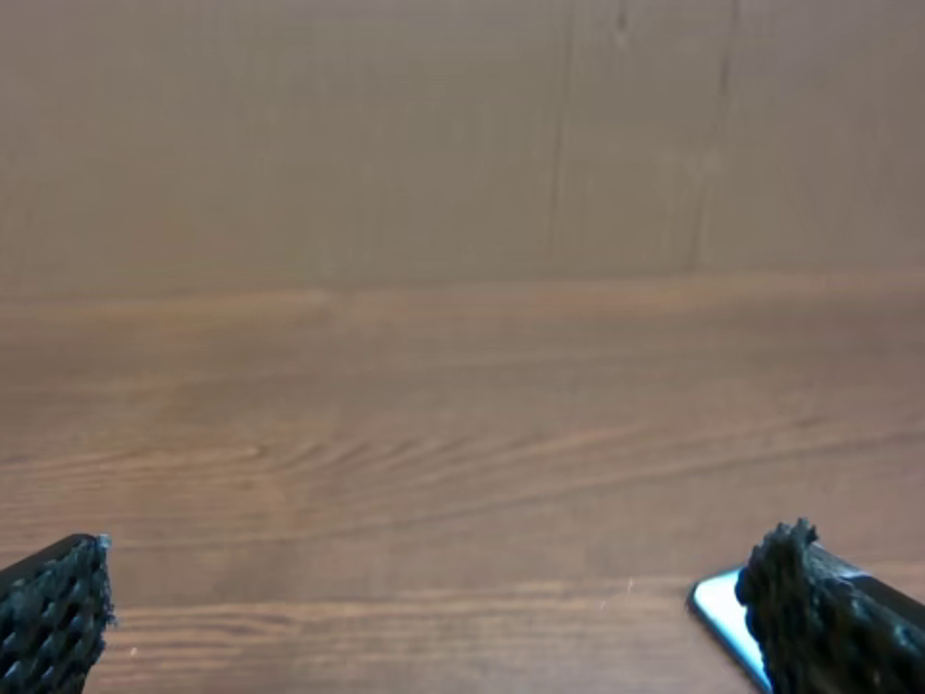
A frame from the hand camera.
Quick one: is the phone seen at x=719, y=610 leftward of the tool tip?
No
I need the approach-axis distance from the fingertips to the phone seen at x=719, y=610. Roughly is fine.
Roughly 5 inches
